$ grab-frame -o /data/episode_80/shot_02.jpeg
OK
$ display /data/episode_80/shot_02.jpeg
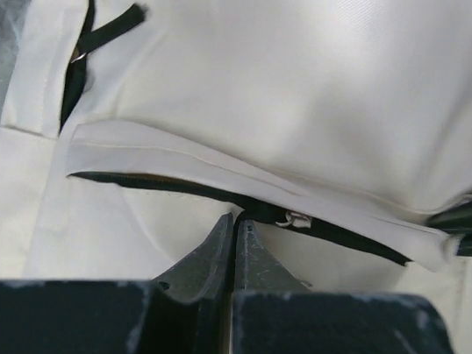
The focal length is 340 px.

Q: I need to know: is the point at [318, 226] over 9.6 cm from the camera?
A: Yep.
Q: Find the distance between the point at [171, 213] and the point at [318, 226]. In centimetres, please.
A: 8.3
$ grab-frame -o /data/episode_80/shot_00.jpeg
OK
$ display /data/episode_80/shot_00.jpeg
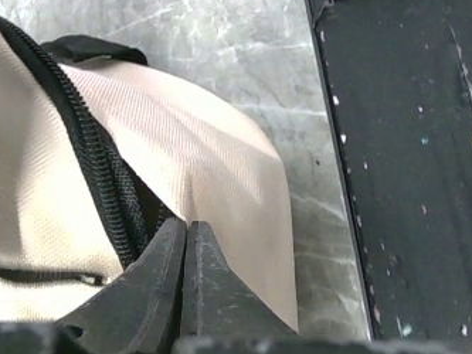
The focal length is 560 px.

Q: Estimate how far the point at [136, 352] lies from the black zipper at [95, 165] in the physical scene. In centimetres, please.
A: 10.1
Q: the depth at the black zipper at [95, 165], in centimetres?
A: 15.7
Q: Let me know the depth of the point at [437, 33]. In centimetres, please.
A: 26.6
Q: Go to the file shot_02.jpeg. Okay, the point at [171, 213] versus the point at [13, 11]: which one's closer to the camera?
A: point at [171, 213]
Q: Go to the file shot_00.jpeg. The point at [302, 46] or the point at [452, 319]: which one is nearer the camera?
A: point at [452, 319]
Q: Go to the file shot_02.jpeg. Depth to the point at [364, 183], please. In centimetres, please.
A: 19.5
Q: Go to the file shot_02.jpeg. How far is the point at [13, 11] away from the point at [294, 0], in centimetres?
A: 21.0
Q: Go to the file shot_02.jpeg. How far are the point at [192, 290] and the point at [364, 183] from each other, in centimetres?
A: 14.9
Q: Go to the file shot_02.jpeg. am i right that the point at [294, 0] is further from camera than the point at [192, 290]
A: Yep.
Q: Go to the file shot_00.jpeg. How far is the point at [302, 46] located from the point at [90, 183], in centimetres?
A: 17.1
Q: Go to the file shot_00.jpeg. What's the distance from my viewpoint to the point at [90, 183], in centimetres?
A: 15.8
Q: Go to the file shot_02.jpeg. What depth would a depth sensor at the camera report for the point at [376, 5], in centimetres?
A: 18.9
